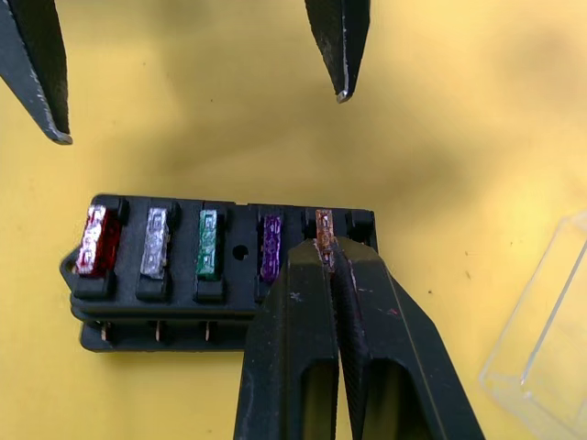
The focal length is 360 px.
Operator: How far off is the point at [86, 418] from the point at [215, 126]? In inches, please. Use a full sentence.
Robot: The segment joining the point at [215, 126] and the point at [86, 418] has a length of 4.8 in.
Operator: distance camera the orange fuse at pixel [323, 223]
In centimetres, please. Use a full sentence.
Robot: The camera sees the orange fuse at pixel [323, 223] at a depth of 10.6 cm.
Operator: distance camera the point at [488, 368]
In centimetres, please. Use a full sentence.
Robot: The range from the camera to the point at [488, 368] is 14.3 cm.
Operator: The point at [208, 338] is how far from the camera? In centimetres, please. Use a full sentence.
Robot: The point at [208, 338] appears at a camera distance of 11.8 cm.
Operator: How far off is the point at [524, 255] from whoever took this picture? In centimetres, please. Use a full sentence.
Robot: Measured from the camera, the point at [524, 255] is 16.7 cm away.
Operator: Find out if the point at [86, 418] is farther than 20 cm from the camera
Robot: No
